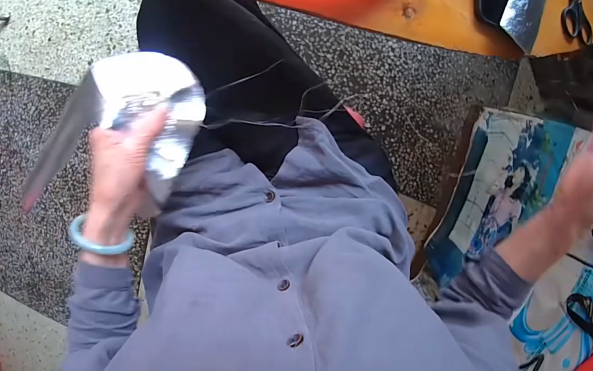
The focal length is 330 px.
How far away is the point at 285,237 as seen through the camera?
0.34 m

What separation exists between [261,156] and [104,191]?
0.592 feet

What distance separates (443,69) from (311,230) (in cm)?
86.3

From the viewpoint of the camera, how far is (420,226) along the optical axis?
1075 mm

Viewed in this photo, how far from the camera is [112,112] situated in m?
0.28

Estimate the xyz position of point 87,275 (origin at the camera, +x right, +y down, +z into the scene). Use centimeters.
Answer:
(-21.1, 9.0, 28.0)

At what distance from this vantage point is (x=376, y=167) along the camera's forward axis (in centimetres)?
39.0

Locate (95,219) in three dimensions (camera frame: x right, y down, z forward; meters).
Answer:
(-0.185, 0.029, 0.266)

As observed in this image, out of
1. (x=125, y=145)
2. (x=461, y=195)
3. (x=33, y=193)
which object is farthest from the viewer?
(x=461, y=195)

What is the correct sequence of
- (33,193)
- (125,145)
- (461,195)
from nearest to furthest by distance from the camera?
(125,145) → (33,193) → (461,195)

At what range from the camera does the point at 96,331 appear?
27.8 cm

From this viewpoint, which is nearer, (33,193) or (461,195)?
(33,193)

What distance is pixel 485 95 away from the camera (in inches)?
37.52

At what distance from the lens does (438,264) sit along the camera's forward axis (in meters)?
0.88

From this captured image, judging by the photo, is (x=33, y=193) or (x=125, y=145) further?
(x=33, y=193)

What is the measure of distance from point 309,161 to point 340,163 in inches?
1.28

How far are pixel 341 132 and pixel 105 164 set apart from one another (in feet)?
0.84

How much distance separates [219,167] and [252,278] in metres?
0.16

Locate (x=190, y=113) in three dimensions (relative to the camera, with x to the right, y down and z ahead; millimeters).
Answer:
(-104, -74, 316)

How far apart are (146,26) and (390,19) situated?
0.28 metres

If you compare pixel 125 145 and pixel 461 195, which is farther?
pixel 461 195

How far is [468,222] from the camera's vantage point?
839 mm

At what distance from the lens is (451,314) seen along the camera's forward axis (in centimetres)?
33.0
